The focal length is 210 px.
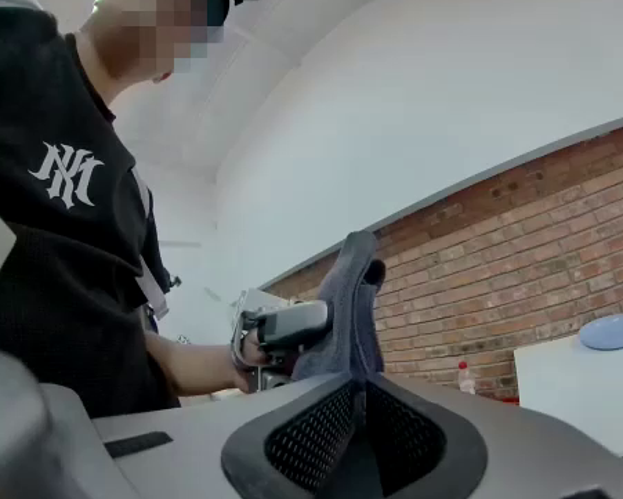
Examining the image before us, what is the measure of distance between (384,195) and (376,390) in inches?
35.34

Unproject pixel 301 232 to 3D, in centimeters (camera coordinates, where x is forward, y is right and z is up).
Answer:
(135.2, -6.3, 10.6)

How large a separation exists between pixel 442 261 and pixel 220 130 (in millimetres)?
2356

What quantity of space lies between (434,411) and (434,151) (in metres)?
0.891

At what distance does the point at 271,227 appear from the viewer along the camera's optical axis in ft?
5.472

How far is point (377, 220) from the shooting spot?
0.899m

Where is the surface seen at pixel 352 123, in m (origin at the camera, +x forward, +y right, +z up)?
(1.031, 0.197, 0.683)

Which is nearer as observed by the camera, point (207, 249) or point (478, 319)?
point (478, 319)

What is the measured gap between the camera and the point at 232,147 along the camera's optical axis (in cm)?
227.5

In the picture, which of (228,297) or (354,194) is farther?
(228,297)

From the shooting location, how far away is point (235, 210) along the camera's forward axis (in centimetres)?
234.9

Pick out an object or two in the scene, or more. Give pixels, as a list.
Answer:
- cloth [351, 286]
- round blue plate [614, 331]

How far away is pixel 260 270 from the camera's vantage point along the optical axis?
5.974 ft

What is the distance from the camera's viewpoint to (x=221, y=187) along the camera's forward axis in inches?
101.72

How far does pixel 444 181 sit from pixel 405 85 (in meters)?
0.543

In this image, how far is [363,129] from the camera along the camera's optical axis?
0.972 meters

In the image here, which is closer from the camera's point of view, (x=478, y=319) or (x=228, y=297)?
(x=478, y=319)

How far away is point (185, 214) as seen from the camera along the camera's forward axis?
2.219m
